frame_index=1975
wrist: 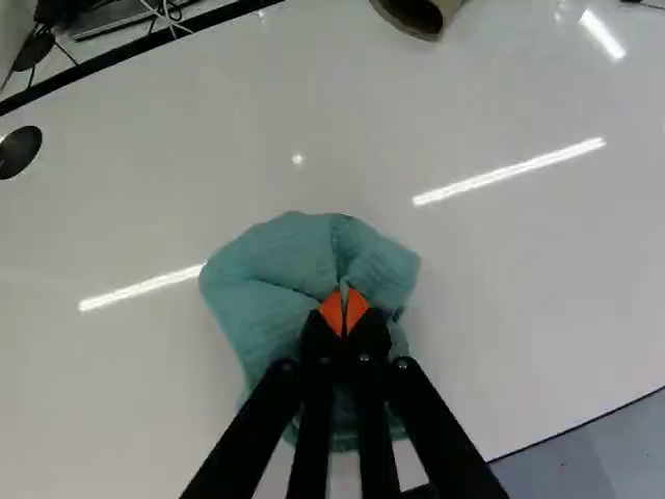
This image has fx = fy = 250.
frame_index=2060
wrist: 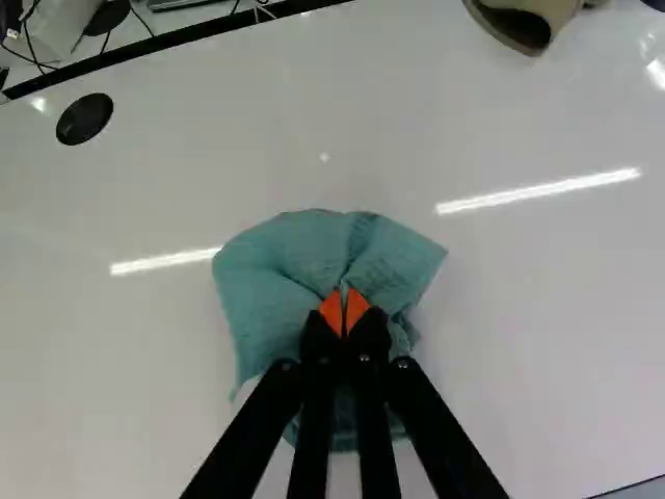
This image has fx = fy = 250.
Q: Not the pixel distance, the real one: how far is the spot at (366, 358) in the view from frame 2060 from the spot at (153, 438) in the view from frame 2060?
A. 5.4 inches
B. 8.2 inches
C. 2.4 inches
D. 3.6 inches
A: B.
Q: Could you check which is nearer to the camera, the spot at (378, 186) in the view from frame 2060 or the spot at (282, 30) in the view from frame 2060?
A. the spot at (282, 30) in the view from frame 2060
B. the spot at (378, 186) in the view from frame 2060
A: B.
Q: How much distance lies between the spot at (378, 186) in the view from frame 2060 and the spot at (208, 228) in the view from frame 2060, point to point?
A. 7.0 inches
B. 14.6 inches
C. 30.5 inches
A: A.
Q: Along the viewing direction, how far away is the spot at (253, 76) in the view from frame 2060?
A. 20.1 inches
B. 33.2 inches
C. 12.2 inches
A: C.
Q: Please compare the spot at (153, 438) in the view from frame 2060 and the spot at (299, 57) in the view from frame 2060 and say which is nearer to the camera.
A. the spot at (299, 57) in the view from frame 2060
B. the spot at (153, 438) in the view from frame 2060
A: B.
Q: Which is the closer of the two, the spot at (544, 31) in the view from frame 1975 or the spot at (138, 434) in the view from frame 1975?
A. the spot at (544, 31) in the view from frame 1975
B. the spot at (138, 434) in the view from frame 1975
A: B.
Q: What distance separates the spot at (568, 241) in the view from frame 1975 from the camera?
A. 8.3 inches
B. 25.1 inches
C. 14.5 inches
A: A.
